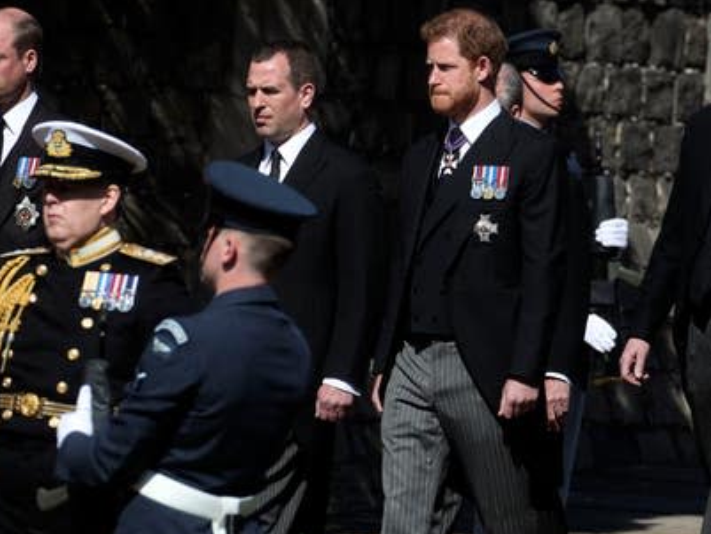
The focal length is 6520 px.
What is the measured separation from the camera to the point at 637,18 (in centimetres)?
3222

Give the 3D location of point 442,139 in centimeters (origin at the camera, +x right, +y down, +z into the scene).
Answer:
(25, -37, 1905)

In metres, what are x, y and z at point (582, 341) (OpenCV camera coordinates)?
(0.67, 0.22, 19.27)

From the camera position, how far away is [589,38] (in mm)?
31627

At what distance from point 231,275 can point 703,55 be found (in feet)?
64.3

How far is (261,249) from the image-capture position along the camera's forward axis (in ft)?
44.4

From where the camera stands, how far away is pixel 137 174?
52.0 feet

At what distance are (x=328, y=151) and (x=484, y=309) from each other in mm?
711

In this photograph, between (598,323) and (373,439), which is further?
(373,439)

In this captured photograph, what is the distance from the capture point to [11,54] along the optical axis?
19.0 metres

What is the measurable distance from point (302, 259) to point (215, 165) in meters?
4.47

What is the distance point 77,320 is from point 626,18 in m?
16.9

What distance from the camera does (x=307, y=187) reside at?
18.6 meters

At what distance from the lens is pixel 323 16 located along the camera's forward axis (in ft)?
90.4

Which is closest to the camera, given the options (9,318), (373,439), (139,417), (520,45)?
(139,417)

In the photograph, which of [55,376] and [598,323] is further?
[598,323]

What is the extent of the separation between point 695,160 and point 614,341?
3.40 metres

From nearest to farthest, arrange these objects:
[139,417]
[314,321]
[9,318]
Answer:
[139,417], [9,318], [314,321]

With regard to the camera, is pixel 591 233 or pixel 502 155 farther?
pixel 591 233

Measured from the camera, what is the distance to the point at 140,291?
15365 mm

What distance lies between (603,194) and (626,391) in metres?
6.78

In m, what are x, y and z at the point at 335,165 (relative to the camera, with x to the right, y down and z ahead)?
(-0.06, -0.29, 18.70)

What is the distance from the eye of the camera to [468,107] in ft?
61.5
